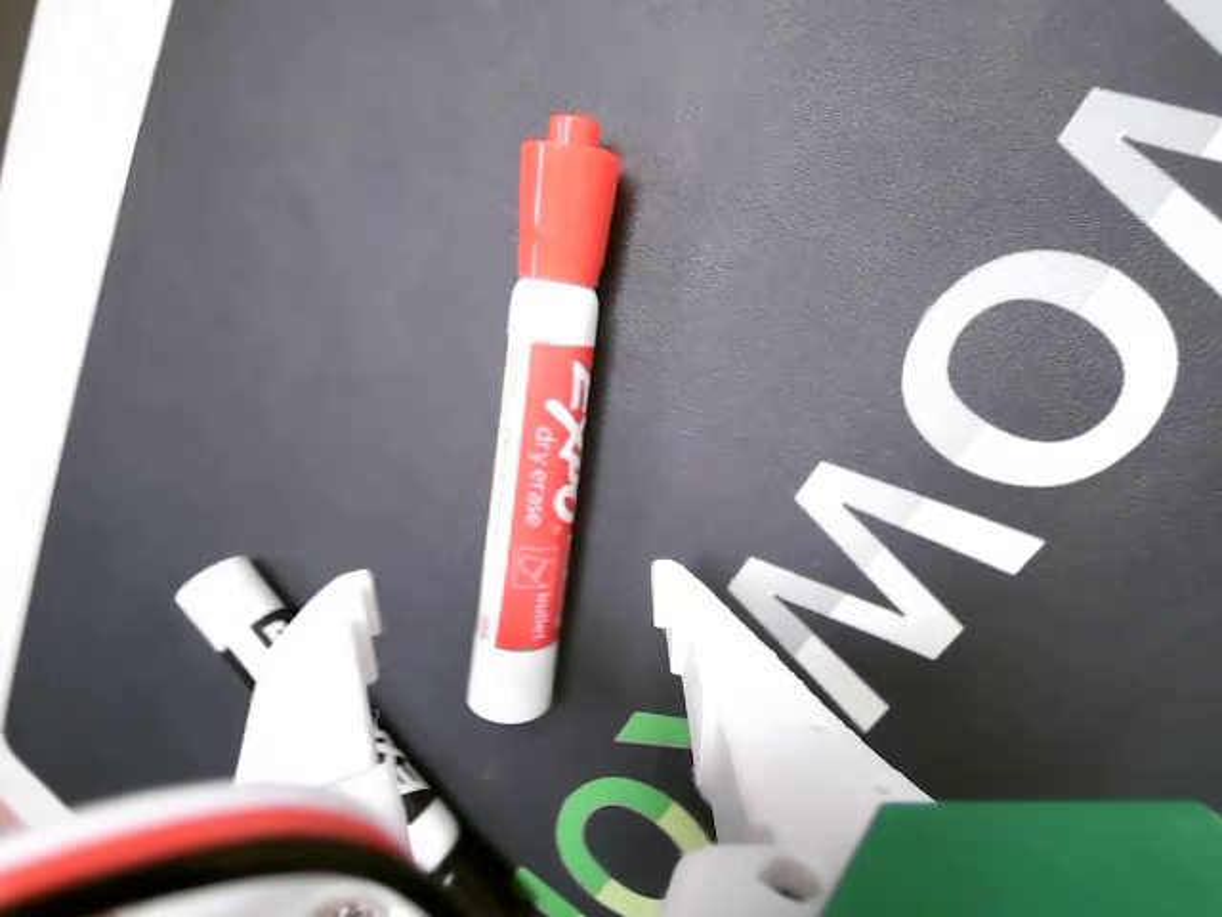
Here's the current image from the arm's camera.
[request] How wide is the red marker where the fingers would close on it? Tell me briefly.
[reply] 2.2 cm
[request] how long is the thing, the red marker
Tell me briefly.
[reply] Looks like 15.7 cm.
